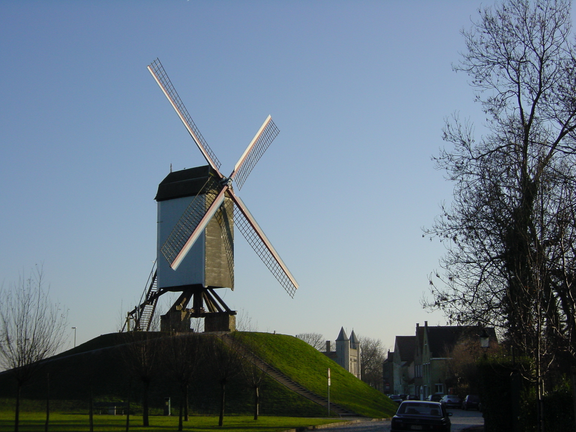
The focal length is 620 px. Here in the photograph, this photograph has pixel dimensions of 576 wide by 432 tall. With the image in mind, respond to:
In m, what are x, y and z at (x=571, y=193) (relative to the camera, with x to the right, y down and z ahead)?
(7.27, -0.57, 15.93)

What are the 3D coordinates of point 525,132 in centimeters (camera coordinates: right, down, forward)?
(702, -249, 1842)

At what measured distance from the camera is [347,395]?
37688 millimetres

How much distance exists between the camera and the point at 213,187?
127 ft

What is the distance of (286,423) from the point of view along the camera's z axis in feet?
88.4

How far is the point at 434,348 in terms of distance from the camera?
73.9 metres

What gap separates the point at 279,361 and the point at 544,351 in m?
28.1

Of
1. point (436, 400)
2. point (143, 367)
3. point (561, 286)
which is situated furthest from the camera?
point (436, 400)

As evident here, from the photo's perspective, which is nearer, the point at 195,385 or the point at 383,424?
the point at 383,424

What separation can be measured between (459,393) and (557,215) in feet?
153

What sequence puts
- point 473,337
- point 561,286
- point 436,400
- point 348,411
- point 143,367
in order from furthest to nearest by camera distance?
point 436,400 → point 348,411 → point 143,367 → point 473,337 → point 561,286

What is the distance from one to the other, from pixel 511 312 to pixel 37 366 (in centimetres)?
1378

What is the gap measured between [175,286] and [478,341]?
72.7 ft

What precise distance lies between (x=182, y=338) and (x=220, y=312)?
908 centimetres

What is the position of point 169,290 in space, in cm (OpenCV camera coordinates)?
(-747, 466, 3912)

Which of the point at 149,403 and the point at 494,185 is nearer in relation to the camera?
the point at 494,185

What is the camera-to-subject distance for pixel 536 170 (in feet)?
52.3

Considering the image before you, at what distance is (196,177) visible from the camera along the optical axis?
39.0 m

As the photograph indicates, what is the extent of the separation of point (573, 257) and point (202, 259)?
82.2 ft

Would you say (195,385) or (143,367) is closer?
(143,367)

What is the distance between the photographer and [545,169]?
17266mm

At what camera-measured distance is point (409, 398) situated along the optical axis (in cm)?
5428

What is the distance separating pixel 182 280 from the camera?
37938mm
